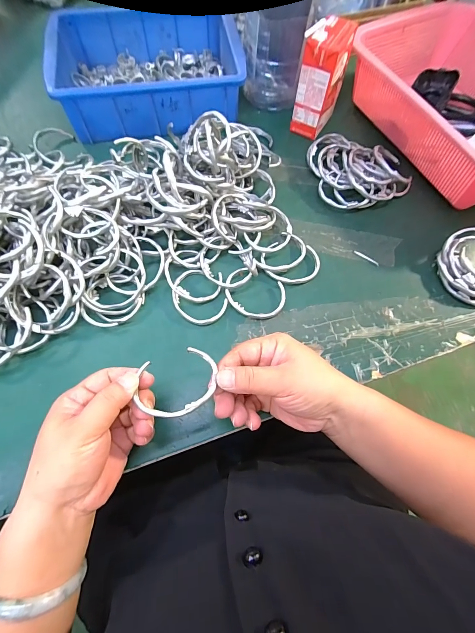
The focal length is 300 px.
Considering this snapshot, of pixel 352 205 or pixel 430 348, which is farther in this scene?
pixel 352 205

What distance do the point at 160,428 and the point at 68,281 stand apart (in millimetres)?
168

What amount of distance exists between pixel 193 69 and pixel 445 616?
62.7 centimetres

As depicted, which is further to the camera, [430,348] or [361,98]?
[361,98]

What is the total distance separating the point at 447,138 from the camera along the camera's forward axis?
13.63 inches

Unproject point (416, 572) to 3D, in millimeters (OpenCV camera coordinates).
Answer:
(95, 136, 159)

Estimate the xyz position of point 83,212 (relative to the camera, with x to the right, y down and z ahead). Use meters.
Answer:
(-0.154, -0.103, 0.305)

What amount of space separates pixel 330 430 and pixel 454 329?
197mm

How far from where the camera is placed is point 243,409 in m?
0.25

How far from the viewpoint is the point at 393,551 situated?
0.565 feet

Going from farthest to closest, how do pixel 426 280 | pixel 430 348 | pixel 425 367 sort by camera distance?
pixel 425 367, pixel 426 280, pixel 430 348

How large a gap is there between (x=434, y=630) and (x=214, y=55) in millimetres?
657

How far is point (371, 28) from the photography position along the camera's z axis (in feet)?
1.35

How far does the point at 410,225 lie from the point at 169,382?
1.161ft

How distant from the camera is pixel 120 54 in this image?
1.513 ft

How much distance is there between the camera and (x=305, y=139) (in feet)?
1.45

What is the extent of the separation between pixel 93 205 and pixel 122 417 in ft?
0.70

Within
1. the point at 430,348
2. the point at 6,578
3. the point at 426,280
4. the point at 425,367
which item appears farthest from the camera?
the point at 425,367

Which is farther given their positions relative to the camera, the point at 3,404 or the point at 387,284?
the point at 387,284

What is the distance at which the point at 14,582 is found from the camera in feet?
0.61

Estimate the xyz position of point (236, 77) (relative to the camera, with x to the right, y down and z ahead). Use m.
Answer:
(-0.002, -0.298, 0.386)

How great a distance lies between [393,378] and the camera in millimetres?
1022

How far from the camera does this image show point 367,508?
0.21m
